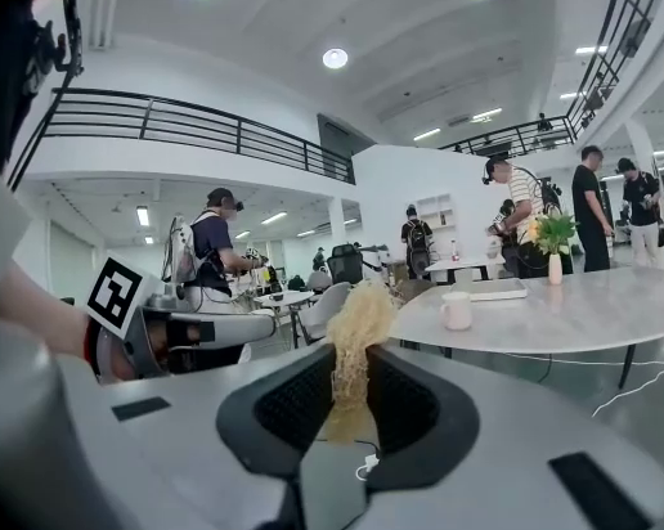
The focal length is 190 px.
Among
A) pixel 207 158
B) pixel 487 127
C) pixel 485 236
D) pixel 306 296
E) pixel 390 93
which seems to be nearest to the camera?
pixel 306 296

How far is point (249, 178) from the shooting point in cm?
282.6

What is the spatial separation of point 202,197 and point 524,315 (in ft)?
13.413

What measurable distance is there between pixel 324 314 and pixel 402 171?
385.4cm

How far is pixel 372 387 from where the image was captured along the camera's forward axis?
9.9 centimetres

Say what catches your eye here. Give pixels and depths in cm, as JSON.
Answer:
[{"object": "yellow sponge", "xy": [358, 315], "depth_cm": 10.4}]

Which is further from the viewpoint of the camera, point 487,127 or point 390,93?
point 390,93

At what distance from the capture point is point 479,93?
3319 mm

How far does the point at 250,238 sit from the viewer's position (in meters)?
5.703

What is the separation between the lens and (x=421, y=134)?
4901mm

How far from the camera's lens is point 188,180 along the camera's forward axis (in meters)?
2.365

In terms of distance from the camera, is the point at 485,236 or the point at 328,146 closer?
the point at 485,236

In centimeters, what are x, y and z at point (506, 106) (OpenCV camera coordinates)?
(465.2, -426.0, 298.5)

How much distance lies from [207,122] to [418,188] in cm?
413.0

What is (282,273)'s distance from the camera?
5.703m

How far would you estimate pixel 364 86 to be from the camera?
4005 millimetres

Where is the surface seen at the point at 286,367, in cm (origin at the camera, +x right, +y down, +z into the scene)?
(-2.1, 4.6, 8.3)

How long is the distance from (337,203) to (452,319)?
13.114ft
